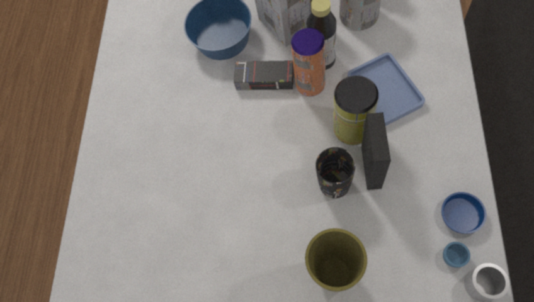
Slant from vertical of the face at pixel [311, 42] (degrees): 90 deg
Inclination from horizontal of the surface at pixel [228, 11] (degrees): 74 deg
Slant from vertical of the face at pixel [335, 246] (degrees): 7 deg
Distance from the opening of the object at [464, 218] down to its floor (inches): 0.6 inches
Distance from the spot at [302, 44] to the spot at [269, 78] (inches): 4.9 inches
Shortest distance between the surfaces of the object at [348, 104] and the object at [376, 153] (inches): 0.2 inches
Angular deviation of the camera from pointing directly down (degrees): 24 deg
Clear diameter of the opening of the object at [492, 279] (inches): 1.5 inches
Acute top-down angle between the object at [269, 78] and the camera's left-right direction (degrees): 3 deg
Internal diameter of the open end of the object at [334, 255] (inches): 2.8 inches
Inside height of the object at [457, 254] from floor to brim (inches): 0.7 inches
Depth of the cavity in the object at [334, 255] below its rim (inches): 4.8 inches
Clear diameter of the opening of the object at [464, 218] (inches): 2.3 inches
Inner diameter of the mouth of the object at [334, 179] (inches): 2.2 inches
